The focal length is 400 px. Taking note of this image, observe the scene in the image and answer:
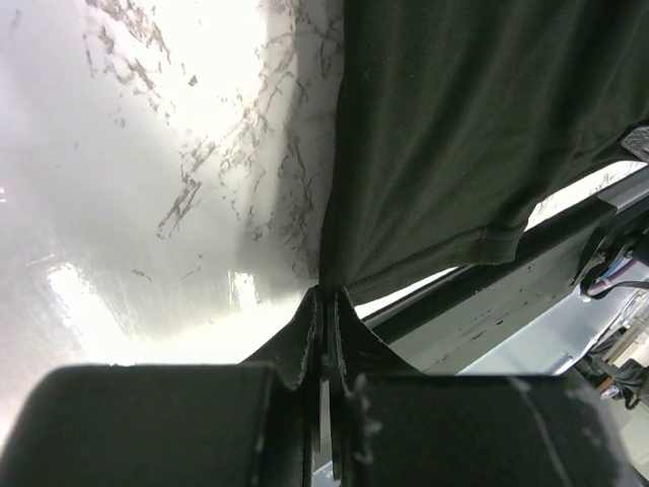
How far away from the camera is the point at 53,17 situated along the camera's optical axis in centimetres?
6.8

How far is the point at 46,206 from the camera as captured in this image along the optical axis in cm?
8.6

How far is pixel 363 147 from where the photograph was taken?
120 mm

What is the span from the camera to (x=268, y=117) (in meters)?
0.103

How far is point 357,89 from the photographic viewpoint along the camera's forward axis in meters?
0.109

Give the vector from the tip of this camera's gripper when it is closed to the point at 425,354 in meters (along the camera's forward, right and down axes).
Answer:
(0.125, 0.068, 0.057)

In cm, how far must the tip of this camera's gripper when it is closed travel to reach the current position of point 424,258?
6.3

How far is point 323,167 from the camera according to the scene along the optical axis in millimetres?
125

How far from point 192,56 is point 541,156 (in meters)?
0.173

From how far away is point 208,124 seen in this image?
95 mm

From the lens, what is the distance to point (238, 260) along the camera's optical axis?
12.8cm

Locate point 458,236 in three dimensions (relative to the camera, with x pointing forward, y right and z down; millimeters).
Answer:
(202, 65, -4)

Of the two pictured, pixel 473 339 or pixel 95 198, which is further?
pixel 473 339

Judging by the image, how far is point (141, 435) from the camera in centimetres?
3.1

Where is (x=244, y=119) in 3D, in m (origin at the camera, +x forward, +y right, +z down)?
(0.100, -0.021, -0.032)

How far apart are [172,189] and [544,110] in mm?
158

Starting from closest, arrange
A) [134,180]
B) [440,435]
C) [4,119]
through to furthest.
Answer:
[440,435] → [4,119] → [134,180]

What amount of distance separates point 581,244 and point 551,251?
5.8 centimetres

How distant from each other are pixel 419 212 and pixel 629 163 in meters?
0.225

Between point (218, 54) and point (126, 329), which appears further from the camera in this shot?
point (126, 329)

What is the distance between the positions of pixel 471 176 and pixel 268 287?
10.0cm

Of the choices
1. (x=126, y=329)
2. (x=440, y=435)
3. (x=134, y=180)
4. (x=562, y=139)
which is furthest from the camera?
(x=562, y=139)

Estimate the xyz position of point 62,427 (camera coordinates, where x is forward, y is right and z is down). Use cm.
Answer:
(3.1, -2.1, 1.4)

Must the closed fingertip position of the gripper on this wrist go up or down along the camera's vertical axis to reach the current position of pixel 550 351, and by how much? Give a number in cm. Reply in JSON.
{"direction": "down", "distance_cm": 13.4}

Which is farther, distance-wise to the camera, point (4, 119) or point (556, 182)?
point (556, 182)

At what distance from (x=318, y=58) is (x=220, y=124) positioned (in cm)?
3.0

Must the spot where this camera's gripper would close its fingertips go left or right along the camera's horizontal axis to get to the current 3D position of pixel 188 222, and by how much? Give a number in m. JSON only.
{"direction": "left", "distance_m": 0.037}
